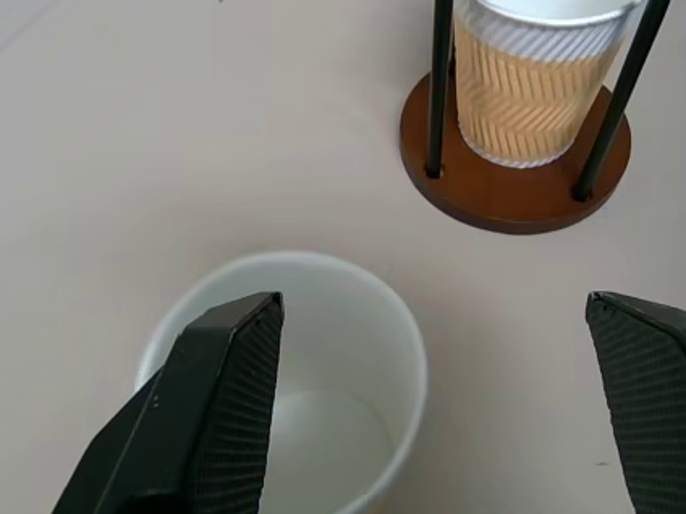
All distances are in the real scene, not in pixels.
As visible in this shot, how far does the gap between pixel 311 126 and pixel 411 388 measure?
7.16 inches

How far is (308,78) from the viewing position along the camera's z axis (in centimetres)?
33.4

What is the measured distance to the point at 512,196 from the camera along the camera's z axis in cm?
27.6

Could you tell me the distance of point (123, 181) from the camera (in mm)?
308

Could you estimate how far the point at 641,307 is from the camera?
0.090 meters

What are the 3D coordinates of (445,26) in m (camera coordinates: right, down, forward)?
(0.036, -0.080, 0.220)

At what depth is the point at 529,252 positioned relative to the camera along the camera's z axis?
0.273 m

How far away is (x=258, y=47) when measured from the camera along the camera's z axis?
348 mm

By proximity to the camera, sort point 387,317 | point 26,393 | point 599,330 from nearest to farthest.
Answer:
point 599,330 → point 387,317 → point 26,393

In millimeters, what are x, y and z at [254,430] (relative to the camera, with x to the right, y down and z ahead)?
(-12, 23, 85)

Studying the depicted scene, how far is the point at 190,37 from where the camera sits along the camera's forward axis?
35.6 centimetres

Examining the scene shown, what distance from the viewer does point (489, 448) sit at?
23.2 cm

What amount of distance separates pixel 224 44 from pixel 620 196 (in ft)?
0.723

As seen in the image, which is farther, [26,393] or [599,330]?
[26,393]

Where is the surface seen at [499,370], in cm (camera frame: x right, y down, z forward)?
(6.1, 4.5, 24.7)

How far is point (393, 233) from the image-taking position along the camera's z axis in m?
0.284

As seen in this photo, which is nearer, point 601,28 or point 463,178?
point 601,28

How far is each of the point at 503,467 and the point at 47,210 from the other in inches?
9.16

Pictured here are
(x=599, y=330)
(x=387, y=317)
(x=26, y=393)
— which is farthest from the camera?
(x=26, y=393)

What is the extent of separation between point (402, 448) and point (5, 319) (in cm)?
20.4

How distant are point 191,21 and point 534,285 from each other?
24.0cm

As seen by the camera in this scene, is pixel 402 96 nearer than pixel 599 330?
No

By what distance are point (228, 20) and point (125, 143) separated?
0.316 feet
